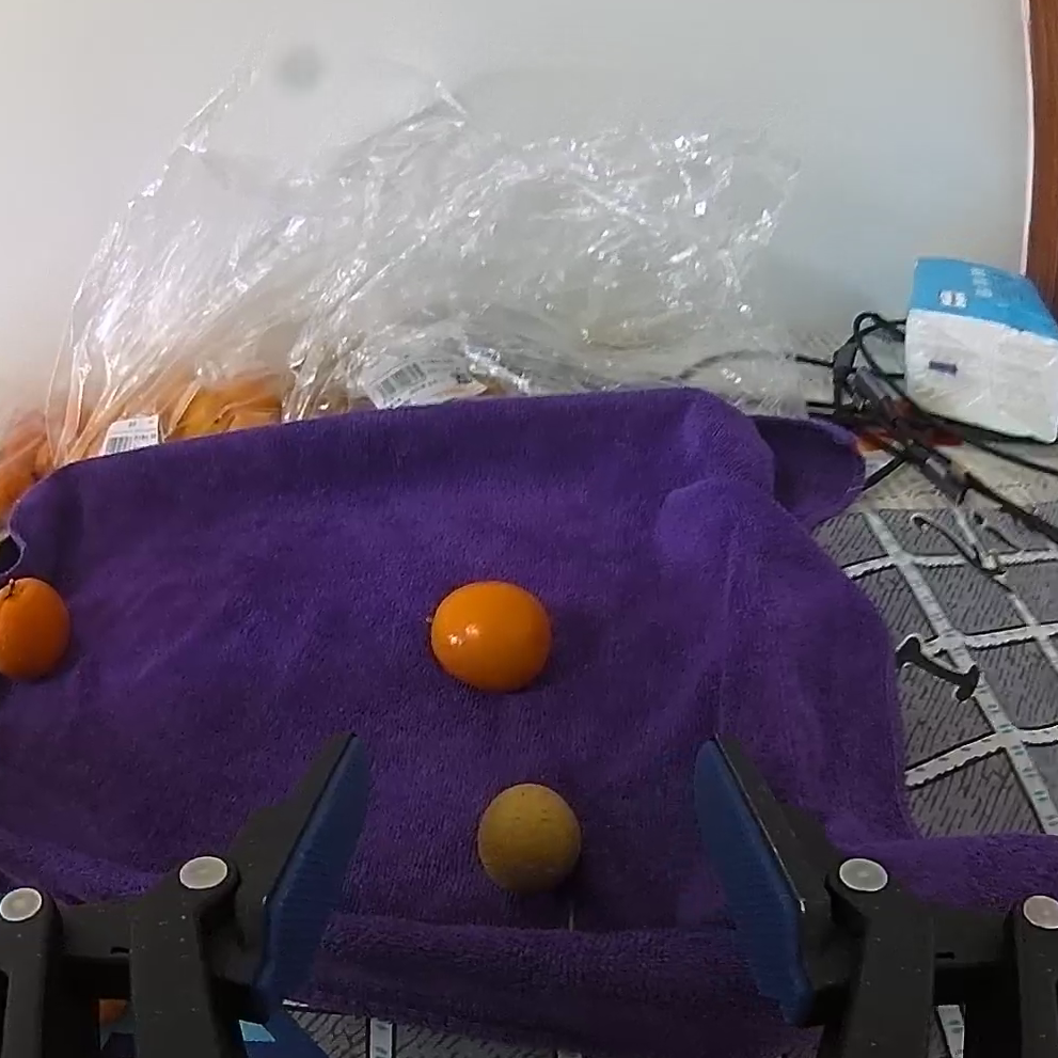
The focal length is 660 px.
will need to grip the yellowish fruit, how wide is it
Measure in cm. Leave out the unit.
2.3
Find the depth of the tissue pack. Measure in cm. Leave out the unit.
25.1
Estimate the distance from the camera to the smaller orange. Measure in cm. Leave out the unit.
17.5
